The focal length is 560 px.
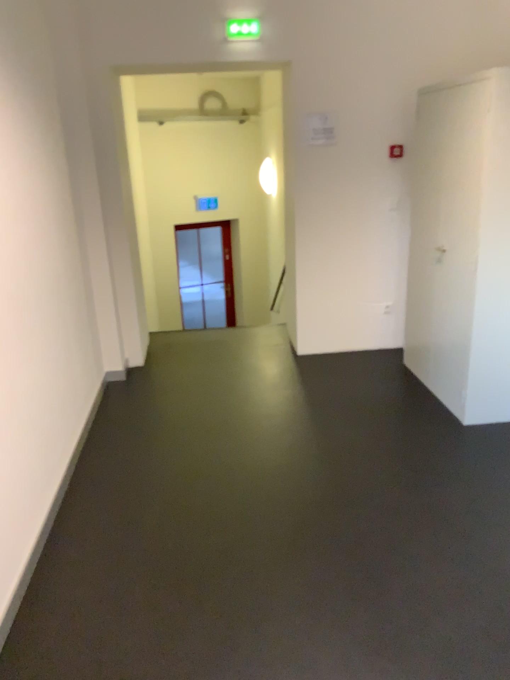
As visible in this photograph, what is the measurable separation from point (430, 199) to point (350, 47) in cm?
122

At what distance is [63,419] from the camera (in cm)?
285

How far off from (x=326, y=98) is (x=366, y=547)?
2.98 m

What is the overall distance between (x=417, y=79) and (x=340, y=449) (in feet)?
8.66

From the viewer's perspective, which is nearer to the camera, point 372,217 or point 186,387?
point 186,387

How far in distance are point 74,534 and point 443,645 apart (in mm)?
1532

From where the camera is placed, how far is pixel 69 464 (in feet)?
9.37

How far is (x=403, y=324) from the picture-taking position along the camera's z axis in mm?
4301

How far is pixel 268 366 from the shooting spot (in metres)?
4.27

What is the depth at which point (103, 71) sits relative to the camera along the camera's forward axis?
3686 millimetres

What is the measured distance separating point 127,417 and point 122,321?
89 centimetres

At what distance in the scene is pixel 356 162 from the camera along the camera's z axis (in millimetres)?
4055

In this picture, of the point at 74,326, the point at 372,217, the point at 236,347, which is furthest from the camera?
the point at 236,347

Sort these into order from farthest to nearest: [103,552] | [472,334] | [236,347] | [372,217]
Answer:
[236,347] → [372,217] → [472,334] → [103,552]

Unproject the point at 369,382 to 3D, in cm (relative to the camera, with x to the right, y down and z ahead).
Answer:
(81, 35, 389)

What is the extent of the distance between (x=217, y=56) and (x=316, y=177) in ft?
3.49

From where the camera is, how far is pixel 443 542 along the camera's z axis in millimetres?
2305

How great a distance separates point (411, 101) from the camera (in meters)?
3.94

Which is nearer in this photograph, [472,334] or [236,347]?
[472,334]

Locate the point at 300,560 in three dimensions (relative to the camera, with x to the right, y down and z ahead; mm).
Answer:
(186, 915, 2229)

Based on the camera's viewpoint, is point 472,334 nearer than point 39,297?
No

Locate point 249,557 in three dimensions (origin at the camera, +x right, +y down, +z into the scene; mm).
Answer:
(-17, 914, 2252)

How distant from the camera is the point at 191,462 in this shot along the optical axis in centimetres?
296
